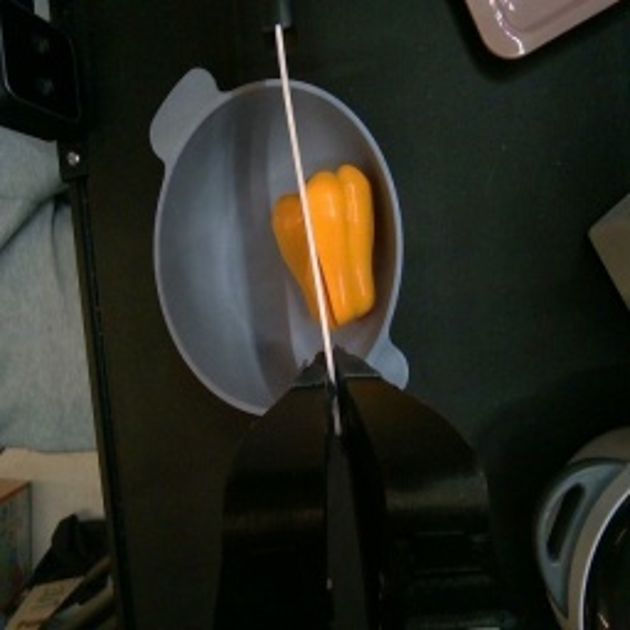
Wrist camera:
the yellow-orange squash range from camera - 17.1 cm
measured depth of the pale grey bowl at [217, 247] - 21.2 cm
deeper of the spot at pixel [247, 458] and the spot at pixel [114, 313] - the spot at pixel [114, 313]
the spot at pixel [557, 286] distance to camera - 20.4 cm
